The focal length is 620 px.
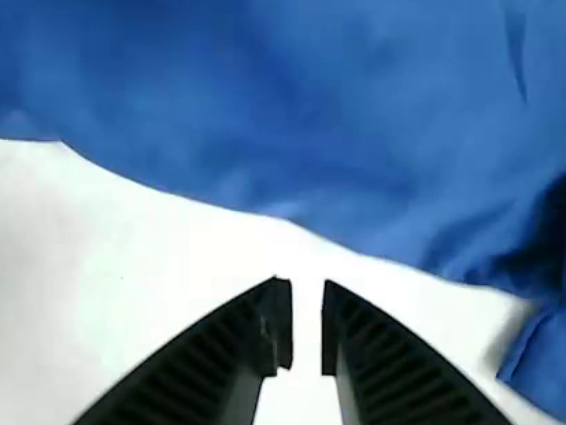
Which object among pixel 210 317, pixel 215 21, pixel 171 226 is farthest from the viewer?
pixel 171 226

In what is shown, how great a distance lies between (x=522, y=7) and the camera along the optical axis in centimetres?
16.1

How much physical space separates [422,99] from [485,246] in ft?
0.179

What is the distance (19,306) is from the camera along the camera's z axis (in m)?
0.218

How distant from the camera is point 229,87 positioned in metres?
0.169

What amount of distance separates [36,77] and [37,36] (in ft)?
0.034

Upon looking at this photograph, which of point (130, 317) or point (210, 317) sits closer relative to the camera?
point (210, 317)

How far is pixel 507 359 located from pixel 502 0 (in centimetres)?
12.5

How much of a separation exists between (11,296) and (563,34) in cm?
19.2

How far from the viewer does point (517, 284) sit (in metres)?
0.198

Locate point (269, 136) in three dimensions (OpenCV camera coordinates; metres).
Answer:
(-0.004, -0.021, 0.173)

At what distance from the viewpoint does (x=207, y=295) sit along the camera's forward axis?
0.213 metres

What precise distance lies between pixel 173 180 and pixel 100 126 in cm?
2.4

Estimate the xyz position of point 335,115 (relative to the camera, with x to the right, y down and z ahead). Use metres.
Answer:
(0.014, -0.027, 0.170)

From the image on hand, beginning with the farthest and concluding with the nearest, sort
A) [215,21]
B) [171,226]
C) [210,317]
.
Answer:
[171,226], [215,21], [210,317]

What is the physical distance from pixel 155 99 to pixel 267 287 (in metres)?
0.069

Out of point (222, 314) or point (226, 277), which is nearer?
point (222, 314)

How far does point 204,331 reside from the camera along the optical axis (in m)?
0.113

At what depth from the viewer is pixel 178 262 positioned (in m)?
0.207

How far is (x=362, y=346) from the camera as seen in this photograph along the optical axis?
108 millimetres

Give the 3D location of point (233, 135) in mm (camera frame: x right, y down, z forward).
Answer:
(-14, -22, 173)

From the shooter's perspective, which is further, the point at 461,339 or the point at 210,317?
the point at 461,339

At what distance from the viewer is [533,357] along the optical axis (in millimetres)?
217
